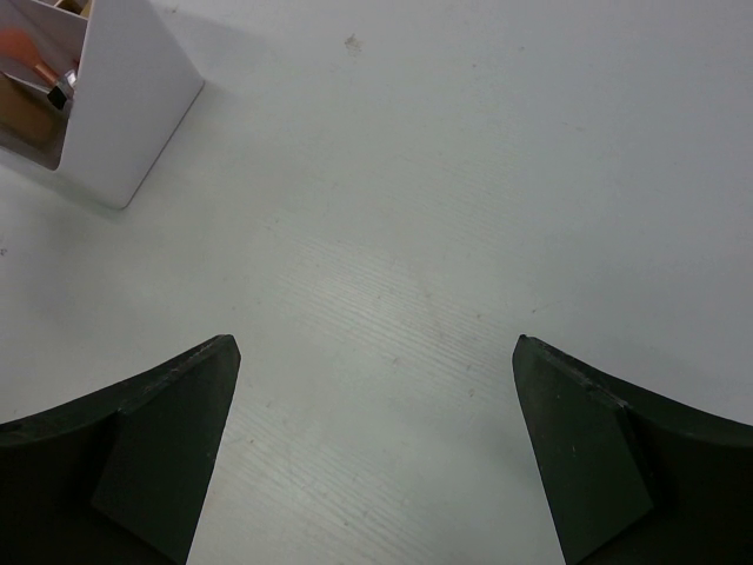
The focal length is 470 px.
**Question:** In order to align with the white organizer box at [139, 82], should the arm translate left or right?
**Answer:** left

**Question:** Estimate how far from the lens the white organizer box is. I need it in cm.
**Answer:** 34.7

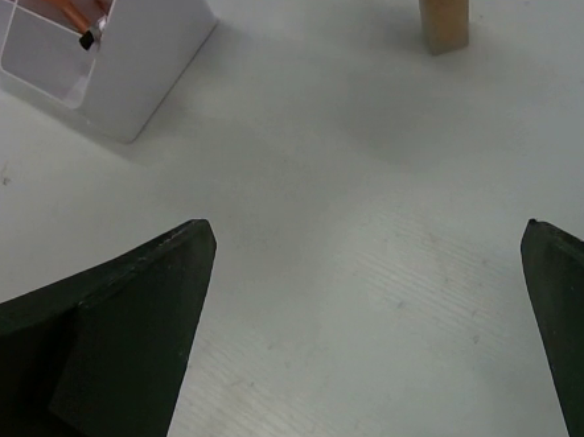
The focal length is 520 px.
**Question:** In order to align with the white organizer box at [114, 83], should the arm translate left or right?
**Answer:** left

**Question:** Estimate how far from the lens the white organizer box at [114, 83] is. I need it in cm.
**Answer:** 39.2

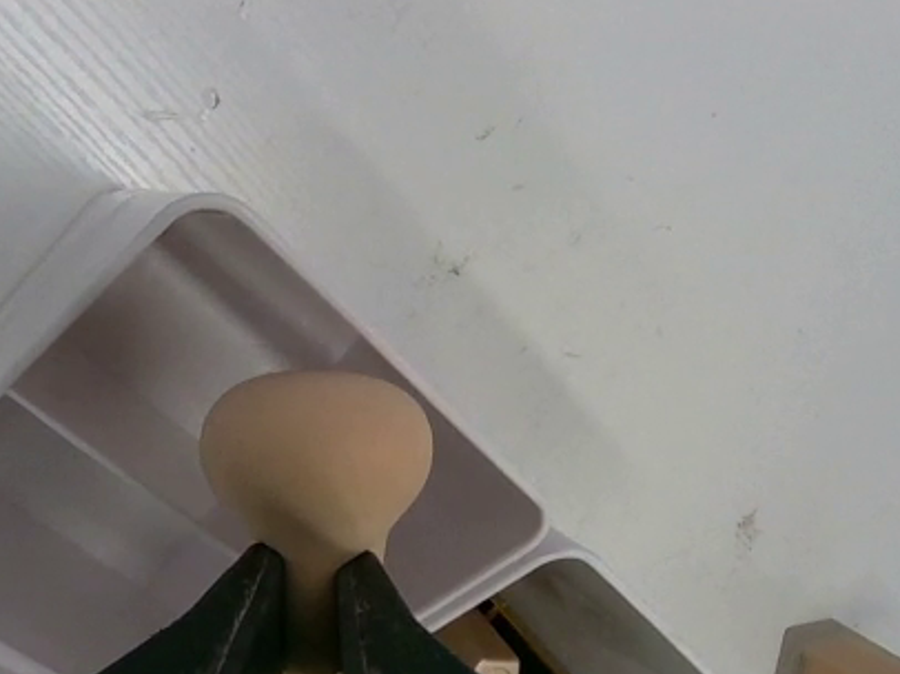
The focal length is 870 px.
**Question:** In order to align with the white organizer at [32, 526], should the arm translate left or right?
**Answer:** left

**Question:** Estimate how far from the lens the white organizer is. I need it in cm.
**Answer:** 26.5

